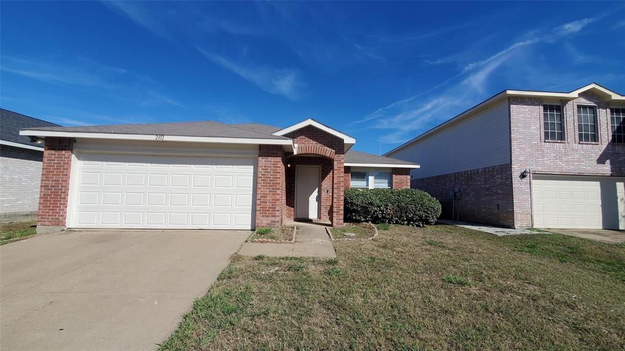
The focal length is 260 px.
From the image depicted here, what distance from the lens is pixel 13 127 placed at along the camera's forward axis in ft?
37.6

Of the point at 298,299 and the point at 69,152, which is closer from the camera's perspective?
the point at 298,299

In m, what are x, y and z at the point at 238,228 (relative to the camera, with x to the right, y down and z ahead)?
(-2.26, 1.62, 7.83)

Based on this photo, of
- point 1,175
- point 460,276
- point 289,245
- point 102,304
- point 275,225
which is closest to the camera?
point 102,304

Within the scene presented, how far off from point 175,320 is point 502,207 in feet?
41.5

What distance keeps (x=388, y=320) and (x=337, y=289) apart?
0.98 meters

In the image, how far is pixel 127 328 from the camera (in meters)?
2.83

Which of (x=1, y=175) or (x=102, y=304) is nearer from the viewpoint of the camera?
(x=102, y=304)

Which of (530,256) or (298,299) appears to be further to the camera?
(530,256)

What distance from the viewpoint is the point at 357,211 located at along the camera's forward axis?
10.9m

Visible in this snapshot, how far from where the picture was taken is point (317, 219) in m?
10.9

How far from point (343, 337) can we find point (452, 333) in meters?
1.21

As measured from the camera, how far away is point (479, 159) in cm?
1261

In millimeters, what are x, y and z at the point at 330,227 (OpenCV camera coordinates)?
(641, 1848, 9156)

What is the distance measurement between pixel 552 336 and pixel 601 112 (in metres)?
13.7

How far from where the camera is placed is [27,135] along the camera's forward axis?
286 inches

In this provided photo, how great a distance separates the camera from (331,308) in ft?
10.9

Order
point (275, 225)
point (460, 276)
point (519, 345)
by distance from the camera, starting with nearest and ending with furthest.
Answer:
point (519, 345) < point (460, 276) < point (275, 225)

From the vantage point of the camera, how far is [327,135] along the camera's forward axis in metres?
9.55

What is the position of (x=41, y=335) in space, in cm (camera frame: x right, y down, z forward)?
(-281, 166, 267)

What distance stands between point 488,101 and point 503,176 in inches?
135

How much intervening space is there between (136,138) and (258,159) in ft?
11.4

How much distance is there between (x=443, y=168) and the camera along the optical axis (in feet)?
51.9
